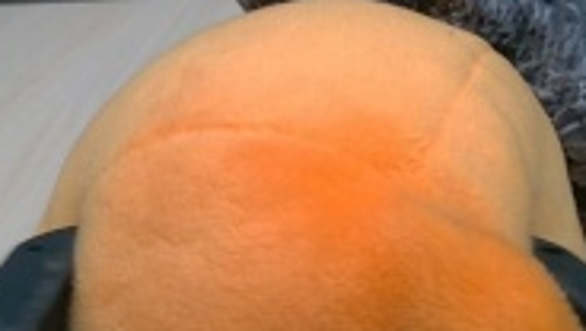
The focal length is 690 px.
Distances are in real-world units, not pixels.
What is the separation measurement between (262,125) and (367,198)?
0.052 ft

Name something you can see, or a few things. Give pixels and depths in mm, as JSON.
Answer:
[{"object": "round orange plush ball", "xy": [313, 326], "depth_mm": 70}]

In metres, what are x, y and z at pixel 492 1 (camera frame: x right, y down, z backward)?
(0.036, -0.030, -0.134)

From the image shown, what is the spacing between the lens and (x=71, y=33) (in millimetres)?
493

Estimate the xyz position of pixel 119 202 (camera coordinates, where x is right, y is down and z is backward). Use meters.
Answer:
(-0.021, 0.004, -0.082)

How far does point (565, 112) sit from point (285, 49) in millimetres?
69

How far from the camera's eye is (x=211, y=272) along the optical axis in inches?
2.90

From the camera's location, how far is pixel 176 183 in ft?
0.26

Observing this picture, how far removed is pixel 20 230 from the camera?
0.30m

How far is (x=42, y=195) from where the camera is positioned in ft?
1.07

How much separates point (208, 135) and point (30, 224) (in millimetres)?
253

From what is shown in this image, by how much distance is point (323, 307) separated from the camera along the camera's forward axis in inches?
2.75

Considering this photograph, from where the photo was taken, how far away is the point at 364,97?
8.5cm

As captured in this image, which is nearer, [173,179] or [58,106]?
[173,179]

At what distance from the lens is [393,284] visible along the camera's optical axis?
2.74 inches

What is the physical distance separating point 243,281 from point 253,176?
0.48 inches
